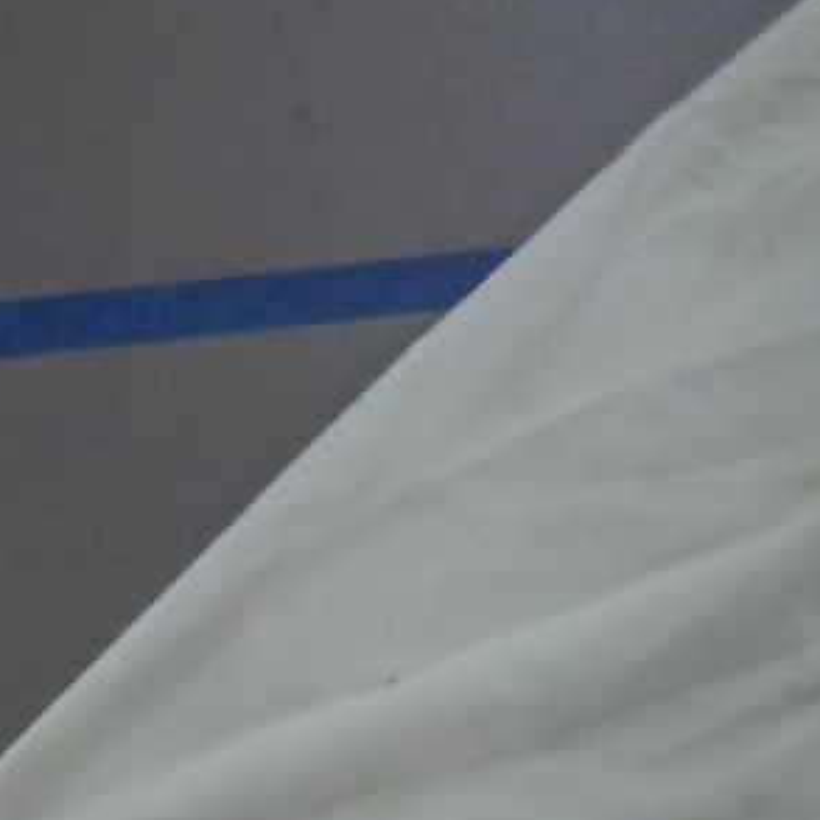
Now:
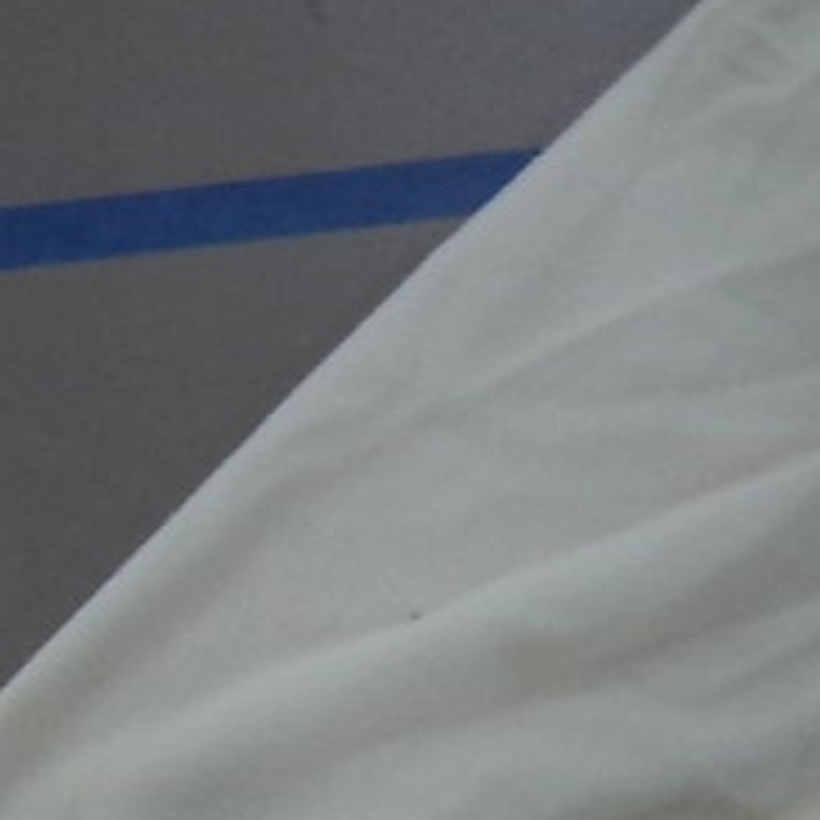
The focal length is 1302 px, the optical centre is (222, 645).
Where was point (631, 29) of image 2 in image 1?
[596, 138]
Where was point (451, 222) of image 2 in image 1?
[430, 316]
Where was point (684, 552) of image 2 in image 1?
[639, 625]
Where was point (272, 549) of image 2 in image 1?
[261, 619]
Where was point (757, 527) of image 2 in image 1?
[706, 603]
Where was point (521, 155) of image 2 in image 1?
[495, 255]
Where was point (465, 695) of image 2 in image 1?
[437, 756]
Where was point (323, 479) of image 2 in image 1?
[308, 555]
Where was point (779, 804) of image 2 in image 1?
out of view
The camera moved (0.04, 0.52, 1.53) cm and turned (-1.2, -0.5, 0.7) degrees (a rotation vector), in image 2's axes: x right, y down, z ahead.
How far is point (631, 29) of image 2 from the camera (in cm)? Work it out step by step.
In image 1: (596, 138)
Lens distortion: small
With the camera's turn undone = (596, 138) rotated by (1.2, 0.5, -0.7) degrees = (605, 100)
Disparity in y = 100 - 29 = 71 px
Pixels from centre = 100 - 645 = -545 px
Depth = (focal length × move down - pixels from centre × move ahead) / disparity = (1302 × 0.52 - (-545) × 1.53) / 71 = (677.04 - (-833.85)) / 71 = 1510.89 / 71 = 21.3 cm
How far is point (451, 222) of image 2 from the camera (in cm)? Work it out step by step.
In image 1: (430, 316)
Lens distortion: small
With the camera's turn undone = (430, 316) rotated by (1.2, 0.5, -0.7) degrees = (439, 284)
Disparity in y = 284 - 222 = 62 px
Pixels from centre = 284 - 645 = -361 px
Depth = (focal length × move down - pixels from centre × move ahead) / disparity = (1302 × 0.52 - (-361) × 1.53) / 62 = (677.04 - (-552.33)) / 62 = 1229.37 / 62 = 19.8 cm
